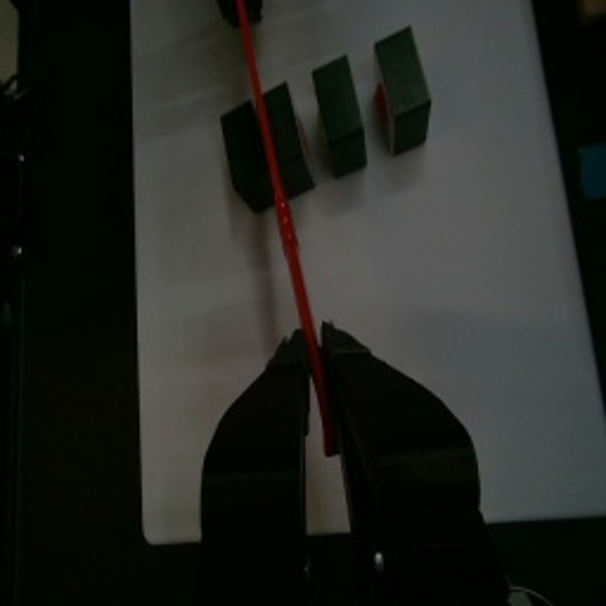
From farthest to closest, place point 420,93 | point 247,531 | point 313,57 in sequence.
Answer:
point 313,57 > point 420,93 > point 247,531

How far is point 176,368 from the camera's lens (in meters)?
0.248

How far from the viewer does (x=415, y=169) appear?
23.0cm

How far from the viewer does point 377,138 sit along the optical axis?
23.7 cm

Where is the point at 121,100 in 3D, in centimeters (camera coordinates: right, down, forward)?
(-14.0, -11.8, 28.5)

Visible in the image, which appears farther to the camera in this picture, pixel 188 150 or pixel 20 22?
pixel 20 22

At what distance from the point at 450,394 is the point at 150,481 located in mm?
193

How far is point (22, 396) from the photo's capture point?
0.270m

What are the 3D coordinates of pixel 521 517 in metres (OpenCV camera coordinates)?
(0.116, 0.084, 0.195)

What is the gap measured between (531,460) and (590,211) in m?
0.109

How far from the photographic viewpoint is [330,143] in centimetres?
20.3

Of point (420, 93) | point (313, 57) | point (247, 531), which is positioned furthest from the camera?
point (313, 57)

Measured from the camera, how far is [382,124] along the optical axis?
237 mm

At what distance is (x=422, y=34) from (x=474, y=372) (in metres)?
0.164

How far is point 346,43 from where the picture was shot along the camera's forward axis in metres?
0.248

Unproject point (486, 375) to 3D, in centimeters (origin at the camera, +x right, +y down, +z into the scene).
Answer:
(10.3, 3.0, 20.7)

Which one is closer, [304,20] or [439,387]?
[439,387]

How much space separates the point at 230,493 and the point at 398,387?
1.88 inches

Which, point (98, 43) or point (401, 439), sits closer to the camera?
point (401, 439)

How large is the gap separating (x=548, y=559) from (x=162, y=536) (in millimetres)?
222

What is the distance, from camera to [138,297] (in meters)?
0.261

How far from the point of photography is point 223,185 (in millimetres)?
257

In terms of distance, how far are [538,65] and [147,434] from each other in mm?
301
